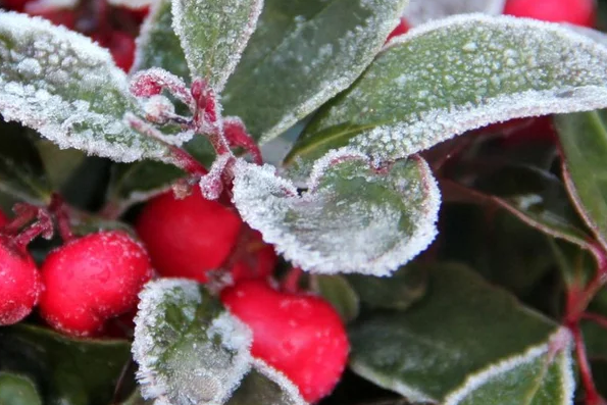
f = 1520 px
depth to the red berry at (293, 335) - 0.109 m.
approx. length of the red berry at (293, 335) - 0.010 m.
